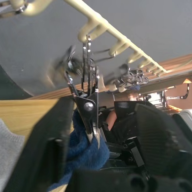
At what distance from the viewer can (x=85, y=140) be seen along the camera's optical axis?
108 mm

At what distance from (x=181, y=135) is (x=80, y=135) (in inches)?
2.47

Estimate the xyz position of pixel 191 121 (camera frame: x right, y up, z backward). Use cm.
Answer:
(8.7, -2.4, -14.4)

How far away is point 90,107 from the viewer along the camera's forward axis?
0.10 meters

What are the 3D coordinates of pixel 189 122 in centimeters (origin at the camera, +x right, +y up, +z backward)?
(8.4, -2.4, -14.3)

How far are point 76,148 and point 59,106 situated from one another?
0.113ft

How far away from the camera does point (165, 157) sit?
7.0cm

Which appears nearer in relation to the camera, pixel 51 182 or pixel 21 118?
pixel 51 182

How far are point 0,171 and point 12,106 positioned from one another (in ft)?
0.38

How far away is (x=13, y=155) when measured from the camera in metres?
0.29

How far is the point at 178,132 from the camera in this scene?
0.07m

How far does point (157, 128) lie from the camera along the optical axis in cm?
7.9

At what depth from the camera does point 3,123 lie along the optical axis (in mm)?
295

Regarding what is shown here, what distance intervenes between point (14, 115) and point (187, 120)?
0.30 metres

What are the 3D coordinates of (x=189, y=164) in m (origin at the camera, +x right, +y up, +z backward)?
(0.038, -0.028, -0.064)

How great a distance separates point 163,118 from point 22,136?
0.30m

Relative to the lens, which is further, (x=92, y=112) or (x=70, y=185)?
(x=92, y=112)

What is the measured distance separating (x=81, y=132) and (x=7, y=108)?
253 mm

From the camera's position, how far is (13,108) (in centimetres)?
31.3

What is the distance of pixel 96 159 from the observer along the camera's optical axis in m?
0.11

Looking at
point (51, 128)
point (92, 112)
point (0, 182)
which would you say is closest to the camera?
point (51, 128)

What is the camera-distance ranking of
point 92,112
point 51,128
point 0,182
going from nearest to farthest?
point 51,128
point 92,112
point 0,182

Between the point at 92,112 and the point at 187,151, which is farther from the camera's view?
the point at 92,112
